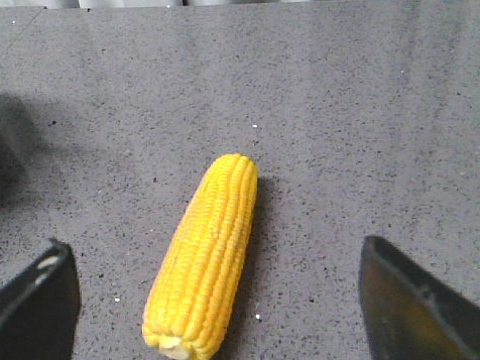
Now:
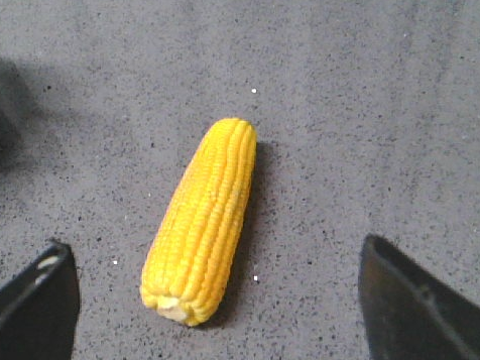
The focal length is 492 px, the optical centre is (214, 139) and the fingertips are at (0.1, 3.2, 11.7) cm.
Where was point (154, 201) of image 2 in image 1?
[156, 236]
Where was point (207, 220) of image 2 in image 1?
[209, 257]
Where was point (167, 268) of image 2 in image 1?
[169, 307]
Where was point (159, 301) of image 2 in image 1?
[161, 340]
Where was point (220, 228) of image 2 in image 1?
[222, 265]
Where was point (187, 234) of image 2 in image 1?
[188, 272]
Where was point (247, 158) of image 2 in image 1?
[248, 194]
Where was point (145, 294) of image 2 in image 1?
[147, 333]
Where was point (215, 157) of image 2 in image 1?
[216, 193]
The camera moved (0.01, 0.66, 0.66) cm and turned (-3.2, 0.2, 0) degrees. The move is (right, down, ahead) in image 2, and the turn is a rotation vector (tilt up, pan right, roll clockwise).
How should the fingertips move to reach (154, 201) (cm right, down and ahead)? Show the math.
Same point in image 1: (156, 236)
Lens distortion: small
Corrected for the turn = (156, 236) rotated by (3.2, -0.2, 0) degrees = (155, 208)
Shift in y = 208 - 201 = 7 px, too small to triangulate
Depth ≈ 37.5 cm
Right of the camera = (x - centre x) * depth / focal length = (154 - 214) * 37.5 / 492 = -4.6 cm
Down from the camera = (y - centre y) * depth / focal length = (201 - 139) * 37.5 / 492 = 4.7 cm
Offset = (right, down, depth) - fingertips = (-4.6, 4.7, 37.5) - (0.1, 3.2, 11.7) = (-4.7, 1.5, 25.8) cm
Would closing now pinch that exact spot? no
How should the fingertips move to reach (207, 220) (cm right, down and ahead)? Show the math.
Same point in image 1: (209, 257)
Lens distortion: small
Corrected for the turn = (209, 257) rotated by (3.2, -0.2, 0) degrees = (207, 228)
Shift in y = 228 - 220 = 8 px, too small to triangulate
Depth ≈ 30.2 cm
Right of the camera = (x - centre x) * depth / focal length = (207 - 214) * 30.2 / 492 = -0.4 cm
Down from the camera = (y - centre y) * depth / focal length = (220 - 139) * 30.2 / 492 = 5.0 cm
Offset = (right, down, depth) - fingertips = (-0.4, 5.0, 30.2) - (0.1, 3.2, 11.7) = (-0.5, 1.8, 18.5) cm
Would closing now pinch that exact spot? no
